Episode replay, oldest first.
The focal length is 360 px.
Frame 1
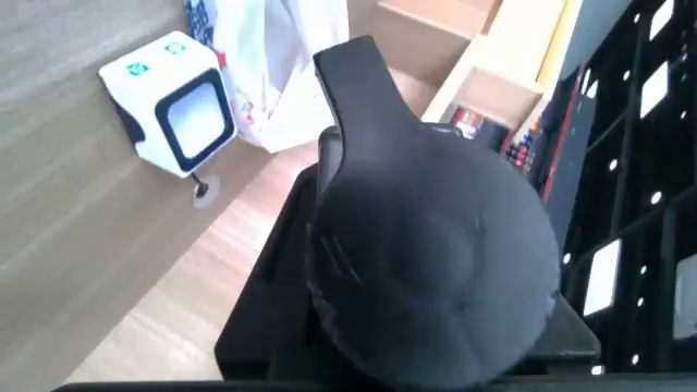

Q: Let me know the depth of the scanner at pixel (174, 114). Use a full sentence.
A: The estimated depth of the scanner at pixel (174, 114) from the camera is 13.4 inches.
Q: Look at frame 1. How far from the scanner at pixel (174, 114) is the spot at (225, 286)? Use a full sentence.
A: A straight line from the spot at (225, 286) to the scanner at pixel (174, 114) would be 10.7 inches long.
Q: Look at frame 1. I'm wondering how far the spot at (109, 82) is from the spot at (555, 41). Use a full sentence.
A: From the spot at (555, 41) to the spot at (109, 82) it is 37.2 inches.
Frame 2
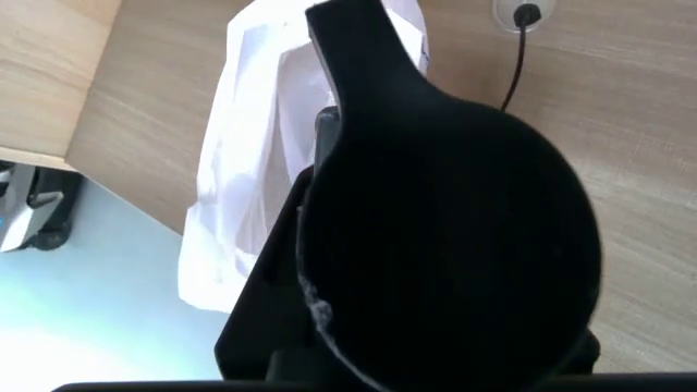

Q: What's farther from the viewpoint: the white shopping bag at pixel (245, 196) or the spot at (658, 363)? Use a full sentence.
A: Out of the white shopping bag at pixel (245, 196) and the spot at (658, 363), the one further from the camera is the white shopping bag at pixel (245, 196).
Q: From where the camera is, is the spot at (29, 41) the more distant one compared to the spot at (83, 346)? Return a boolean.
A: False
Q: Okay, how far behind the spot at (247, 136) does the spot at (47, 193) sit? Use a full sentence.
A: The offset in depth of the spot at (47, 193) relative to the spot at (247, 136) is 42.8 inches.
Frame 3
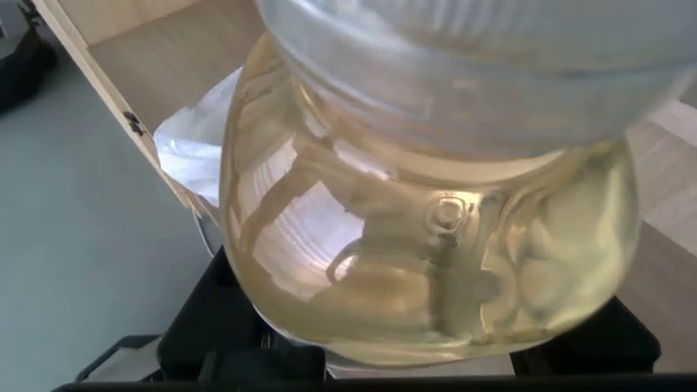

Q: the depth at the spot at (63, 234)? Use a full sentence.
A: From where the picture was taken, the spot at (63, 234) is about 48.6 inches away.
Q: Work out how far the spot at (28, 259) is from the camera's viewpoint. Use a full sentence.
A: Measured from the camera, the spot at (28, 259) is 46.4 inches away.
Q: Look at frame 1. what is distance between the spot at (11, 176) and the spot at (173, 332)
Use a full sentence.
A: As the crow flies, the spot at (11, 176) to the spot at (173, 332) is 10.9 inches.
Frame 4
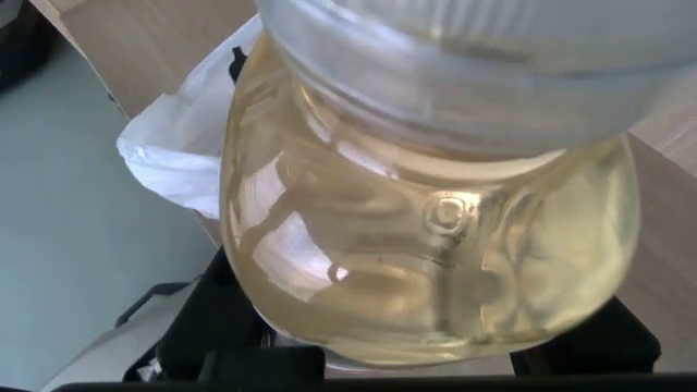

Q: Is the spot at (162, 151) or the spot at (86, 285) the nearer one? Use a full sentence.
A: Of the two, the spot at (162, 151) and the spot at (86, 285), the one nearest the camera is the spot at (162, 151).
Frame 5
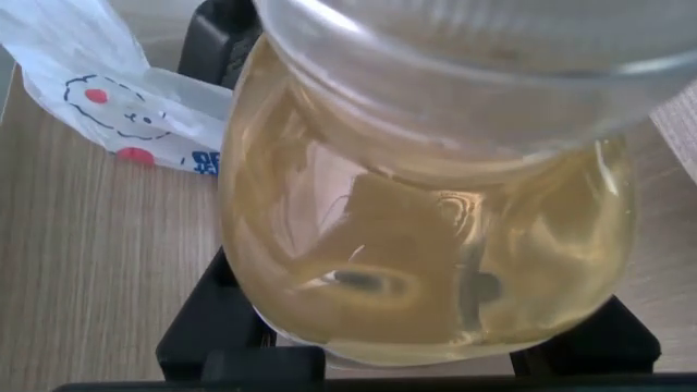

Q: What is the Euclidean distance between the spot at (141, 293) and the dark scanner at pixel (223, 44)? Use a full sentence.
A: Measured point to point, the spot at (141, 293) and the dark scanner at pixel (223, 44) are 7.4 inches apart.
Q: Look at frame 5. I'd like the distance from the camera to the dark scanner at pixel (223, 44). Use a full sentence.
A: From the lens, the dark scanner at pixel (223, 44) is about 10.6 inches away.
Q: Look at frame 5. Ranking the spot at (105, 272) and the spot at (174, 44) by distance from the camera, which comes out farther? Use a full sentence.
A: Between the spot at (105, 272) and the spot at (174, 44), the one lying at greater depth is the spot at (174, 44).
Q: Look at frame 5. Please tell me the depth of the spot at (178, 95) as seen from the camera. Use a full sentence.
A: In camera coordinates, the spot at (178, 95) has a depth of 9.0 inches.
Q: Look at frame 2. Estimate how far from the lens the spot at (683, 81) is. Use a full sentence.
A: The camera sees the spot at (683, 81) at a depth of 12.0 inches.
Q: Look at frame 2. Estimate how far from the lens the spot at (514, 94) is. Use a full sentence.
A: The distance between the lens and the spot at (514, 94) is 13.8 inches.
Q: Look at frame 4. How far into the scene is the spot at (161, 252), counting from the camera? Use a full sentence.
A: As far as I can tell, the spot at (161, 252) is 45.9 inches from the camera.
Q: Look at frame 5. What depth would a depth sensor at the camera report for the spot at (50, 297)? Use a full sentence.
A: As far as I can tell, the spot at (50, 297) is 8.1 inches from the camera.
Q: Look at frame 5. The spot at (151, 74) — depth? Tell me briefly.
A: The spot at (151, 74) is at a depth of 8.6 inches.
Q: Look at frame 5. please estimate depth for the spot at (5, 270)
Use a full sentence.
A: The spot at (5, 270) has a depth from the camera of 7.9 inches.
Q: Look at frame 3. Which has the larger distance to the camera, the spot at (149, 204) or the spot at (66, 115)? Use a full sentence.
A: Measured from the camera, the farther of the spot at (149, 204) and the spot at (66, 115) is the spot at (66, 115).
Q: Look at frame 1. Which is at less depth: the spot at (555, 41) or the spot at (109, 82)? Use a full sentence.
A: Of the spot at (555, 41) and the spot at (109, 82), the shallower in depth is the spot at (109, 82).
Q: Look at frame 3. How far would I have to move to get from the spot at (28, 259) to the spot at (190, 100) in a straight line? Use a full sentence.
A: As the crow flies, the spot at (28, 259) to the spot at (190, 100) is 41.3 inches.
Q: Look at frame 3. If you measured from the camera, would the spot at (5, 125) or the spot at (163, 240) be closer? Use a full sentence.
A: Looking at the spot at (5, 125) and the spot at (163, 240), the camera sits closer to the spot at (163, 240).
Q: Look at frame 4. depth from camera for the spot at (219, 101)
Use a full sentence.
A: The camera is separated from the spot at (219, 101) by 17.6 inches.
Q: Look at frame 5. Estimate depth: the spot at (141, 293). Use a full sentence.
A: The spot at (141, 293) lies at roughly 9.1 inches from the camera.
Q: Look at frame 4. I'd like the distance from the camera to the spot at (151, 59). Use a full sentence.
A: The camera sees the spot at (151, 59) at a depth of 20.6 inches.
